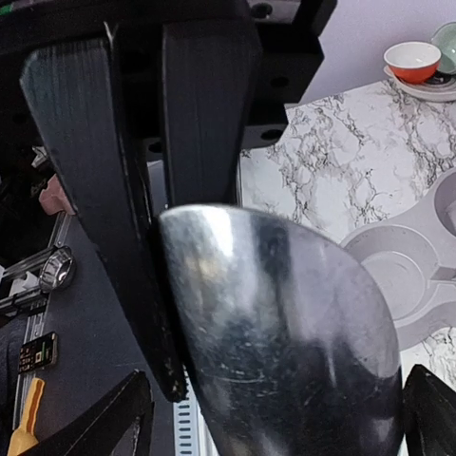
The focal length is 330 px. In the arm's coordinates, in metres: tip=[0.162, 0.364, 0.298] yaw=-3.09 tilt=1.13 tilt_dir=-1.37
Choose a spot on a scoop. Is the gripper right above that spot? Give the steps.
Scoop: pixel (283, 332)
Going straight down, the gripper lands at: (278, 391)
Gap right in the picture ≈ 0.016 m
Gap up in the picture ≈ 0.003 m
Picture right, in the arm's axes = (cos(yaw), sin(yaw)) = (cos(-3.09), sin(-3.09)) = (-0.999, -0.052)
Picture up, in the arm's axes = (-sin(yaw), cos(yaw)) = (0.052, -0.999)
Move = gap right × picture right + gap up × picture up = 0.016 × (-0.999, -0.052) + 0.003 × (0.052, -0.999) = (-0.016, -0.004) m
New position = tip + move = (0.162, 0.364) + (-0.016, -0.004) = (0.146, 0.360) m
Distance to move = √((-0.016)² + (-0.004)²) = 0.016 m
Lined up (within 0.02 m)? 0.016 < 0.02, so yes
